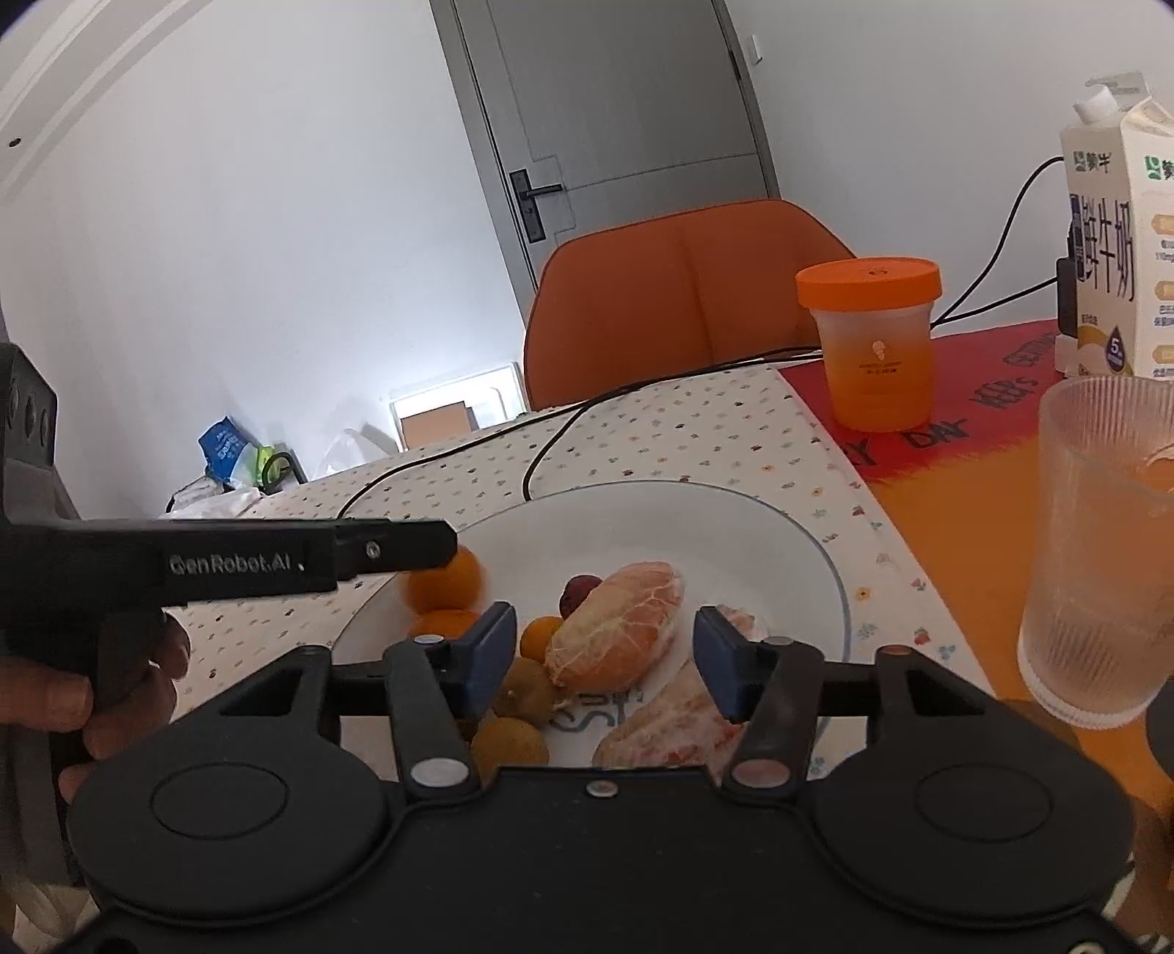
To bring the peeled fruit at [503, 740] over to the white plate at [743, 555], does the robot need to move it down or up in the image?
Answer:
up
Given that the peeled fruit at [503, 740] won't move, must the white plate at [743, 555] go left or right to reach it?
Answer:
left
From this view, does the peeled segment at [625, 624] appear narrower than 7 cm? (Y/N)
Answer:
Y
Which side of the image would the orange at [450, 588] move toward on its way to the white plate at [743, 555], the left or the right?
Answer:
right
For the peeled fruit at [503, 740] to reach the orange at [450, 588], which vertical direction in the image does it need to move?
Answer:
up
